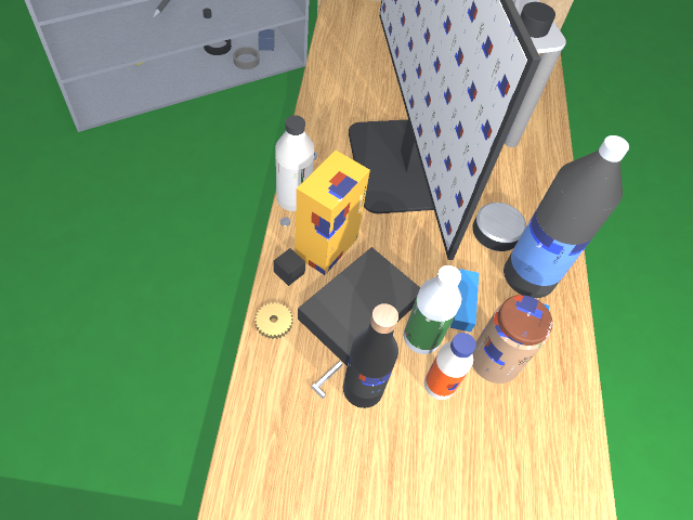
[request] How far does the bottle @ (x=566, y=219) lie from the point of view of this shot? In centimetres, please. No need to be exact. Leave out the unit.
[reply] 82
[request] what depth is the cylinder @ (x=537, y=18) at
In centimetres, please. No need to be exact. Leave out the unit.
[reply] 95
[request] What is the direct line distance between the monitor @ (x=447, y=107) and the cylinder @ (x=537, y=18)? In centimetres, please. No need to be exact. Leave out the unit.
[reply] 27
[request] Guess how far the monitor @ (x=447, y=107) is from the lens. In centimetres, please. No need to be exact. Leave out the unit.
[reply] 82
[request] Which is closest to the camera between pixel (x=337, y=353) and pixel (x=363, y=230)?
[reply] pixel (x=337, y=353)
